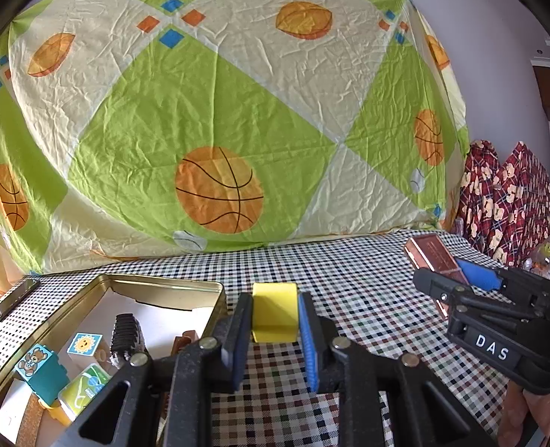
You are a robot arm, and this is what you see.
Euclidean the gold tin box located at x=161, y=285–the point at x=135, y=105 = 31cm
distant one of the gold tin box located at x=161, y=285, the yellow block located at x=274, y=311 = the gold tin box
spatial distance the yellow block located at x=274, y=311 to the point at x=192, y=193 = 31cm
Euclidean distance the point at x=193, y=154 to the point at x=227, y=347 = 35cm
further back: the point at x=135, y=105 or the point at x=227, y=347 = the point at x=135, y=105
the point at x=332, y=262 observed depth = 40cm
